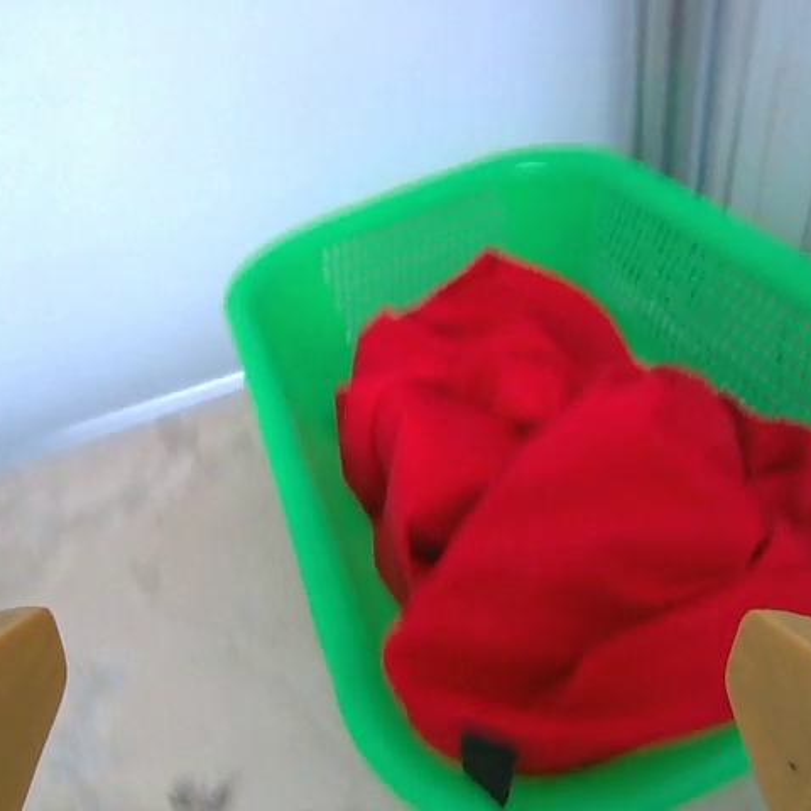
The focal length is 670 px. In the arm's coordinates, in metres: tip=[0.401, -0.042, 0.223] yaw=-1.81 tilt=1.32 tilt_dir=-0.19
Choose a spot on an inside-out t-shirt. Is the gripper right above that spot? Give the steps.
Inside-out t-shirt: at (597, 541)
Going straight down, the gripper lands: below the picture
Gap right in the picture ≈ 0.044 m
Gap up in the picture ≈ 0.073 m
Picture right, in the arm's axes = (cos(yaw), sin(yaw)) = (cos(-1.81), sin(-1.81)) = (-0.237, -0.972)
Picture up, in the arm's axes = (-sin(yaw), cos(yaw)) = (0.972, -0.237)
Move = gap right * picture right + gap up * picture up = 0.044 * (-0.237, -0.972) + 0.073 * (0.972, -0.237) = (0.061, -0.060) m
Goal = tip + move = (0.401, -0.042) + (0.061, -0.060) = (0.462, -0.102) m
Distance to move = sqrt(0.061^2 + (-0.060)^2) = 0.086 m
Lined up (within 0.02 m)? 0.086 >= 0.02, so no
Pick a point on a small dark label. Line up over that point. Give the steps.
Small dark label: at (487, 766)
Going straight down, the gripper lands: below the picture
Gap right in the picture ≈ 0.003 m
Gap up in the picture ≈ 0.020 m
Picture right, in the arm's axes = (cos(yaw), sin(yaw)) = (cos(-1.81), sin(-1.81)) = (-0.237, -0.972)
Picture up, in the arm's axes = (-sin(yaw), cos(yaw)) = (0.972, -0.237)
Move = gap right * picture right + gap up * picture up = 0.003 * (-0.237, -0.972) + 0.020 * (0.972, -0.237) = (0.019, -0.008) m
Goal = tip + move = (0.401, -0.042) + (0.019, -0.008) = (0.420, -0.050) m
Distance to move = sqrt(0.019^2 + (-0.008)^2) = 0.021 m
Lined up already (within 0.02 m)? 0.021 >= 0.02, so no
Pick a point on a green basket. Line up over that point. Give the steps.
Green basket: at (279, 323)
Going straight down, the gripper lands: below the picture
Gap right in the picture ≈ -0.101 m
Gap up in the picture ≈ 0.296 m
Picture right, in the arm's axes = (cos(yaw), sin(yaw)) = (cos(-1.81), sin(-1.81)) = (-0.237, -0.972)
Picture up, in the arm's axes = (-sin(yaw), cos(yaw)) = (0.972, -0.237)
Move = gap right * picture right + gap up * picture up = -0.101 * (-0.237, -0.972) + 0.296 * (0.972, -0.237) = (0.312, 0.028) m
Goal = tip + move = (0.401, -0.042) + (0.312, 0.028) = (0.713, -0.014) m
Distance to move = sqrt(0.312^2 + 0.028^2) = 0.313 m
Lined up already (within 0.02 m)? 0.313 >= 0.02, so no
